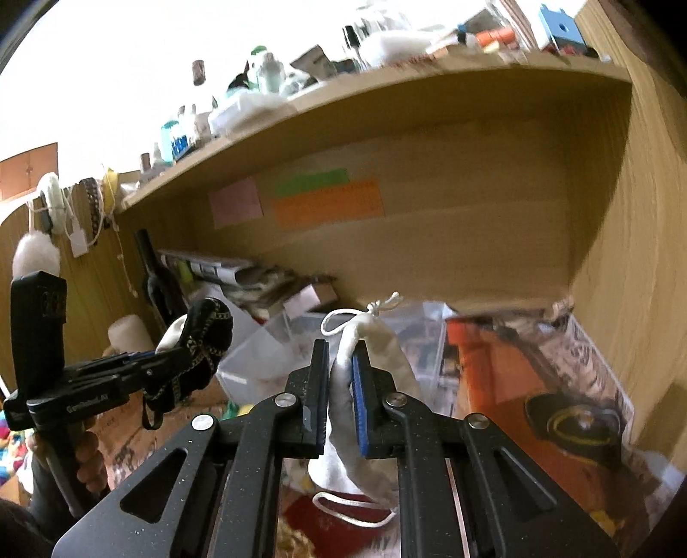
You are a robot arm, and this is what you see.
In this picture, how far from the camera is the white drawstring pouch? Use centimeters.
12.4 cm, roughly.
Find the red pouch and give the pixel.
The camera can't see the red pouch from here.
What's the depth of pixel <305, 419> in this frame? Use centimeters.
Somewhere near 7.3 cm.
